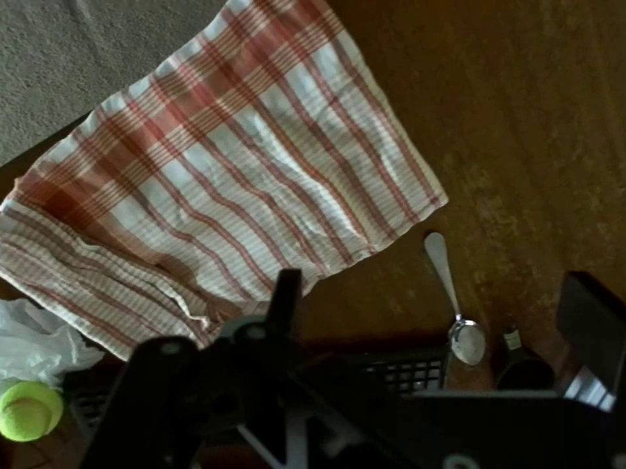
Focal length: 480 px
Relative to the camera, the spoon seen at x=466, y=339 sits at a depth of 59.4 cm.
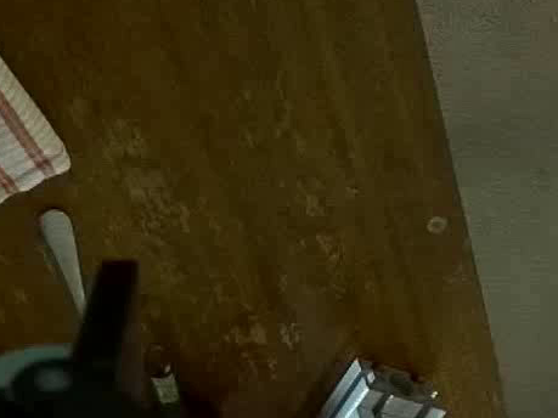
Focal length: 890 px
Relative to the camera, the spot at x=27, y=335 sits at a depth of 69.8 cm.
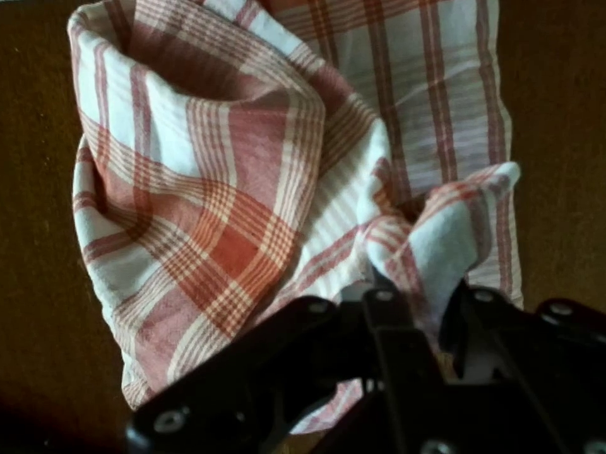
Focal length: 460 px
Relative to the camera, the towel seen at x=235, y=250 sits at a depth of 23.2 cm.
